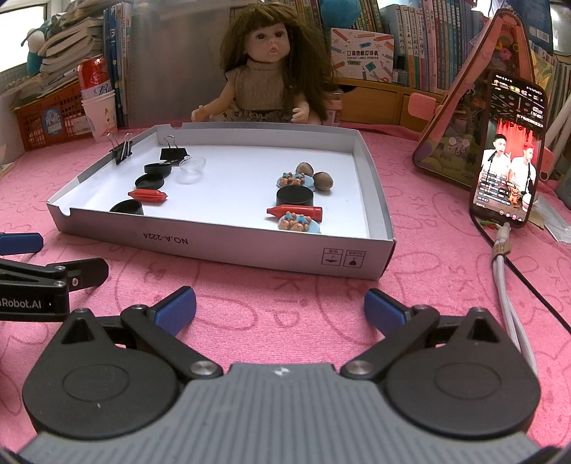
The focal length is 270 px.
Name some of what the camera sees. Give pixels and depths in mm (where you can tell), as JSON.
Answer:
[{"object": "doll", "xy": [271, 65], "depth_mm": 351}, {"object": "phone", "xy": [508, 150]}, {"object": "clear cup", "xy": [192, 165]}, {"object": "pink stand", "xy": [474, 117], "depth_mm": 241}, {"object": "black puck", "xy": [296, 198], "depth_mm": 234}, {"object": "black binder clip", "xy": [173, 153], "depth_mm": 302}]

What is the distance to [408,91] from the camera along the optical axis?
1.341 ft

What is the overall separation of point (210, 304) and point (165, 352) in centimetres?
9.7

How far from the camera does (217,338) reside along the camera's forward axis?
13.8 cm

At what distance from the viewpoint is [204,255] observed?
179 mm

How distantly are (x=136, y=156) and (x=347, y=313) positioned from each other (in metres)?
0.335

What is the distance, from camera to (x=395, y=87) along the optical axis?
1.340 feet

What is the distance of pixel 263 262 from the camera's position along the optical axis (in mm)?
175

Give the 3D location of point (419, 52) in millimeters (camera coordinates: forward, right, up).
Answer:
(372, 258, 333)

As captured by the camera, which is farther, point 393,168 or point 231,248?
point 393,168

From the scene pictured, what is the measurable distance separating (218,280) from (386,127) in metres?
0.418

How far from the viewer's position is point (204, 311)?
0.497 feet

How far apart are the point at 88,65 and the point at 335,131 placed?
47.7cm

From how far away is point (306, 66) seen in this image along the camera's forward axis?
1.158ft

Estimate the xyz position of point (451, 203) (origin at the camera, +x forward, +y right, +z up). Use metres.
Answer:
(0.258, 0.191, 0.028)

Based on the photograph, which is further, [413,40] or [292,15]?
[413,40]

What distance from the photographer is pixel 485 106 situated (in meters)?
0.210
